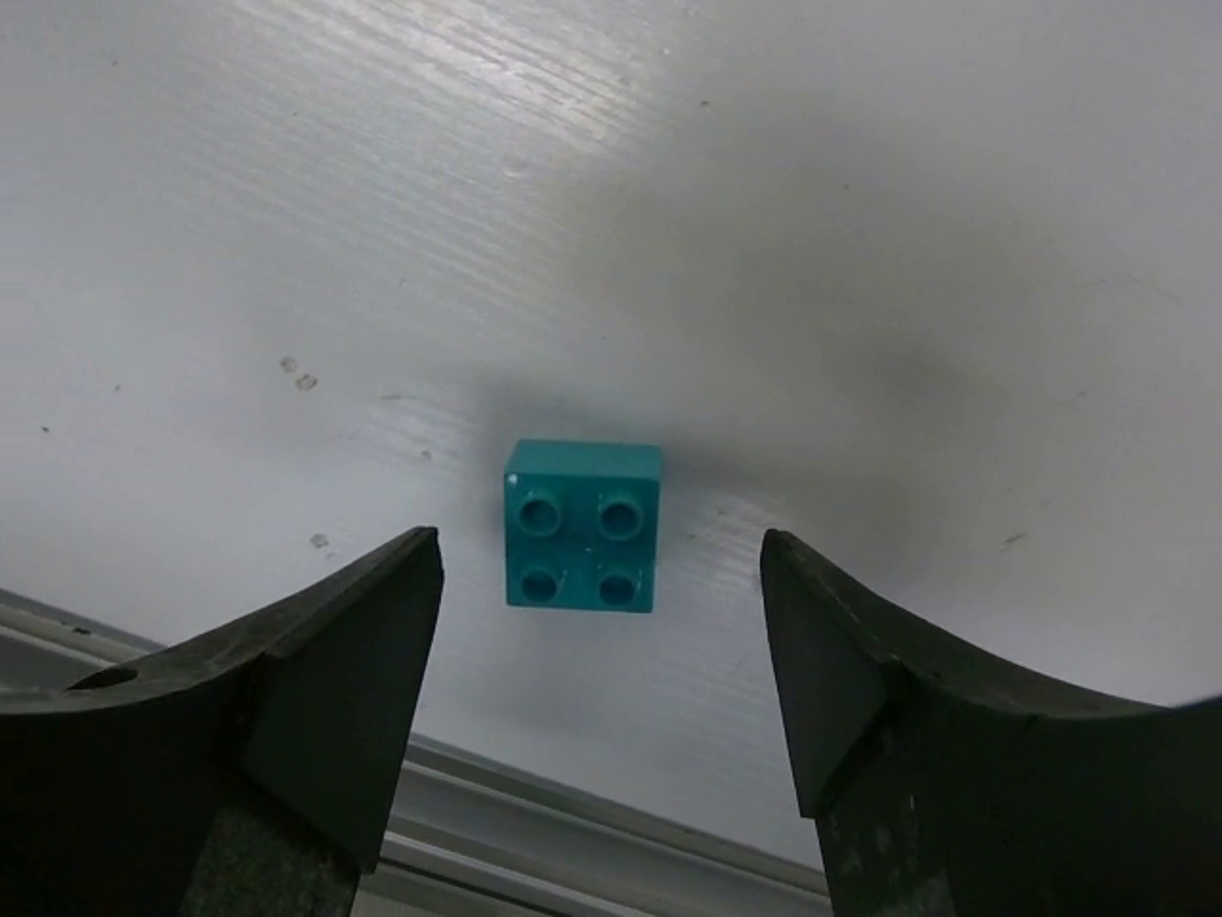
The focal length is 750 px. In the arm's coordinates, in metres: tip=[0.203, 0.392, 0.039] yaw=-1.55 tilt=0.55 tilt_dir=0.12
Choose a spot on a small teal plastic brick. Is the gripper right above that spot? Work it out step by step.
Small teal plastic brick: at (583, 524)
Spot straight below the gripper: (599, 543)
Error right in the picture ≈ -0.004 m
Error up in the picture ≈ 0.004 m
Picture right, in the arm's axes = (cos(yaw), sin(yaw)) = (cos(-1.55), sin(-1.55)) = (0.021, -1.000)
Picture up, in the arm's axes = (-sin(yaw), cos(yaw)) = (1.000, 0.021)
Move = error right × picture right + error up × picture up = -0.004 × (0.021, -1.000) + 0.004 × (1.000, 0.021) = (0.004, 0.004) m
New position = tip + move = (0.203, 0.392) + (0.004, 0.004) = (0.207, 0.396) m
Length of the move = √(0.004² + 0.004²) = 0.006 m
Lined up (within 0.02 m)? 0.006 < 0.02, so yes
